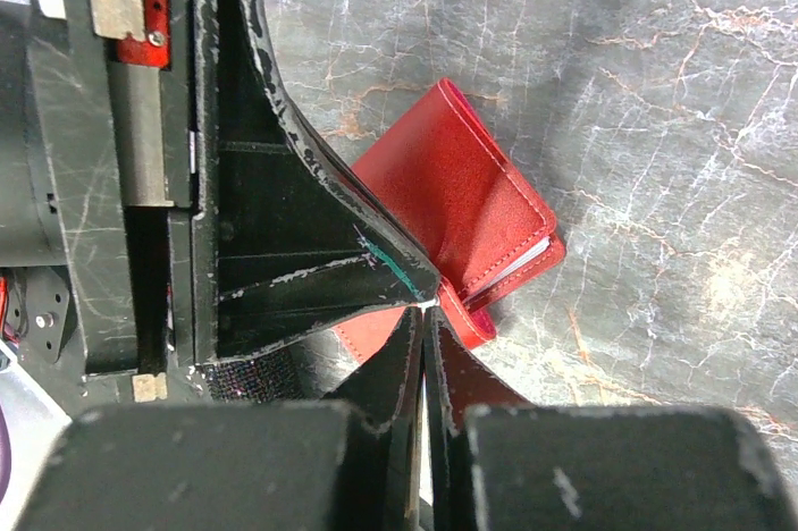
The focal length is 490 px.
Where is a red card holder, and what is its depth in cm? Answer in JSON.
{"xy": [436, 170], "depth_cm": 18.5}
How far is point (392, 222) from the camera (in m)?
0.158
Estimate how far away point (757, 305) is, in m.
0.160
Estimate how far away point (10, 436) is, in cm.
39.4
